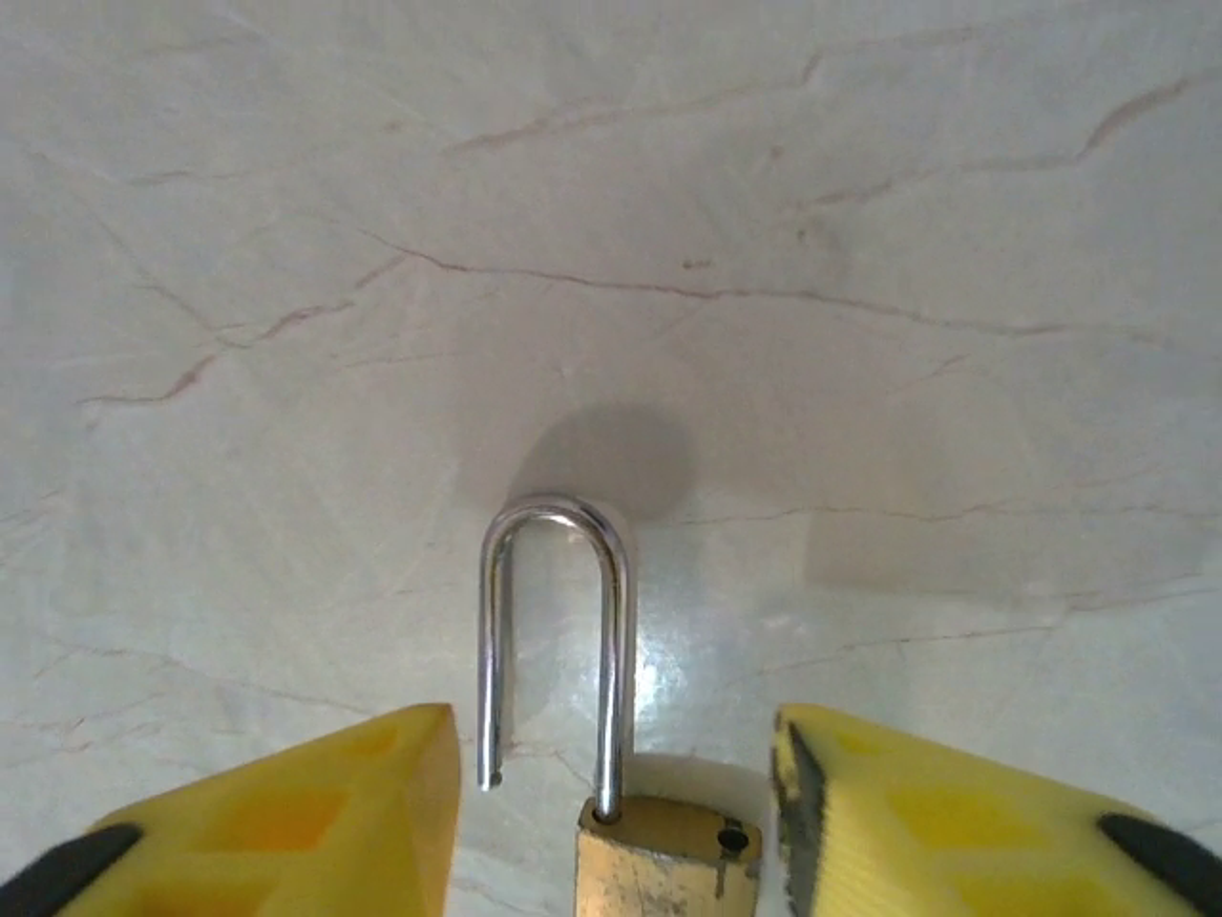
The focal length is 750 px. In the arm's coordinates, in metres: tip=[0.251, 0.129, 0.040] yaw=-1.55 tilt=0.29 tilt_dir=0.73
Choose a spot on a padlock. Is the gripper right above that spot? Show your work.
Padlock: at (669, 862)
Spot straight below the gripper: (647, 638)
Gap right in the picture ≈ 0.005 m
Gap up in the picture ≈ -0.033 m
Picture right, in the arm's axes = (cos(yaw), sin(yaw)) = (cos(-1.55), sin(-1.55)) = (0.021, -1.000)
Picture up, in the arm's axes = (-sin(yaw), cos(yaw)) = (1.000, 0.021)
Move = gap right × picture right + gap up × picture up = 0.005 × (0.021, -1.000) + (-0.033) × (1.000, 0.021) = (-0.033, -0.006) m
Target = tip + move = (0.251, 0.129) + (-0.033, -0.006) = (0.218, 0.123) m
Length of the move = √((-0.033)² + (-0.006)²) = 0.034 m
Lined up (within 0.02 m)? 0.034 ≥ 0.02, so no
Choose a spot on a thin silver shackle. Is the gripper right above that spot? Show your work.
Thin silver shackle: at (550, 509)
Spot straight below the gripper: (647, 638)
Gap right in the picture ≈ -0.015 m
Gap up in the picture ≈ 0.021 m
Picture right, in the arm's axes = (cos(yaw), sin(yaw)) = (cos(-1.55), sin(-1.55)) = (0.021, -1.000)
Picture up, in the arm's axes = (-sin(yaw), cos(yaw)) = (1.000, 0.021)
Move = gap right × picture right + gap up × picture up = -0.015 × (0.021, -1.000) + 0.021 × (1.000, 0.021) = (0.021, 0.015) m
Target = tip + move = (0.251, 0.129) + (0.021, 0.015) = (0.272, 0.144) m
Length of the move = √(0.021² + 0.015²) = 0.026 m
Lined up (within 0.02 m)? 0.026 ≥ 0.02, so no
